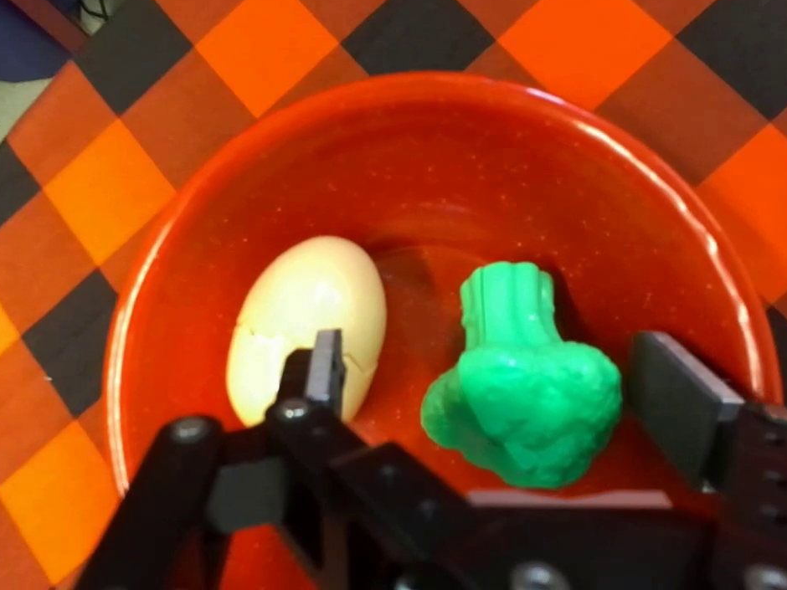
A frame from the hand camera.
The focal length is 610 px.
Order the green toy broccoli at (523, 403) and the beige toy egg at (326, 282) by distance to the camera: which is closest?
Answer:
The green toy broccoli.
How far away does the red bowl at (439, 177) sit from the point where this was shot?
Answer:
7.0 in.
